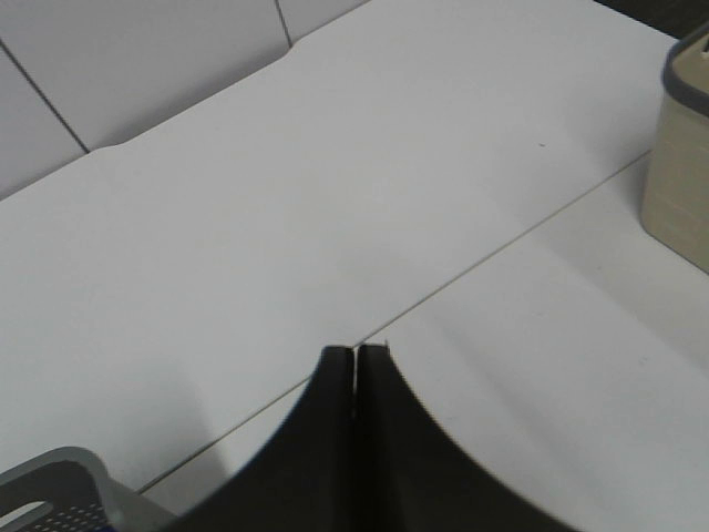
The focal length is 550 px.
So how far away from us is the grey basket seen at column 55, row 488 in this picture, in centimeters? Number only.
42.0
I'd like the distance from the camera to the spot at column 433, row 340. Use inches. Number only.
23.5
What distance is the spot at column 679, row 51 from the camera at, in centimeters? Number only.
47.8
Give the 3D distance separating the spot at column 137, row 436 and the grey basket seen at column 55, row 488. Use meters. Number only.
0.188
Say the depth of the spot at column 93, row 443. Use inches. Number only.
24.1
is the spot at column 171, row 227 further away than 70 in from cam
no
